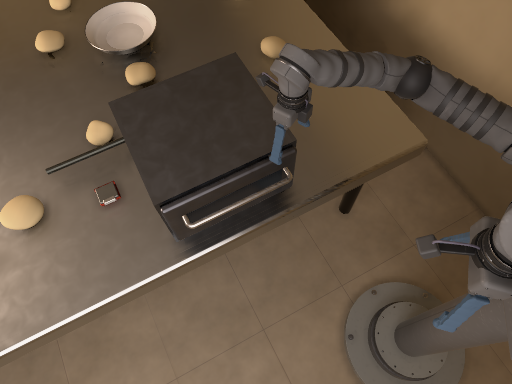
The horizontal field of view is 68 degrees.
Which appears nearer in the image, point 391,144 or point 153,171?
point 153,171

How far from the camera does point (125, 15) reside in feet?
5.48

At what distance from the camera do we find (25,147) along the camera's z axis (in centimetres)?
138.8

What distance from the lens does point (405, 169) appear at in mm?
2203

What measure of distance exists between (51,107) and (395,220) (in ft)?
5.68

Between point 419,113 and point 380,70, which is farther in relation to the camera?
point 419,113

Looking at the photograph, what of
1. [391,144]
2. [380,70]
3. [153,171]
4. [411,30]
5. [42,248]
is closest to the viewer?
[380,70]

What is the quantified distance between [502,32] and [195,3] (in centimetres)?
130.4

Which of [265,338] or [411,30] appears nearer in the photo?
[265,338]

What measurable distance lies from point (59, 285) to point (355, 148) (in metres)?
1.07

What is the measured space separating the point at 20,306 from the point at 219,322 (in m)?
0.93

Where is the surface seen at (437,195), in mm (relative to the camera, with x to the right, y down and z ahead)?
(1018, 20, 2123)

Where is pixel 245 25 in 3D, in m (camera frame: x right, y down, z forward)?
(-0.046, -0.726, 1.651)

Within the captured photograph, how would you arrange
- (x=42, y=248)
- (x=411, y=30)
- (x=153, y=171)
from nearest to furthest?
(x=153, y=171) → (x=42, y=248) → (x=411, y=30)

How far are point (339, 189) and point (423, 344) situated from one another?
0.67m

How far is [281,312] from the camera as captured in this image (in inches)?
73.13

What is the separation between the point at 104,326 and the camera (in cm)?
184.6

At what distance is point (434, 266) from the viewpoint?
1.94 m

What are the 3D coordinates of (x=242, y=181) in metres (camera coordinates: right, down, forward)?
(-0.037, -0.029, 1.030)

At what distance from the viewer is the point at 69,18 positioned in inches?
66.80

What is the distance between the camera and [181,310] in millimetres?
1872

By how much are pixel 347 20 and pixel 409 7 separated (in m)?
0.57

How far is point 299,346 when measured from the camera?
5.860 ft
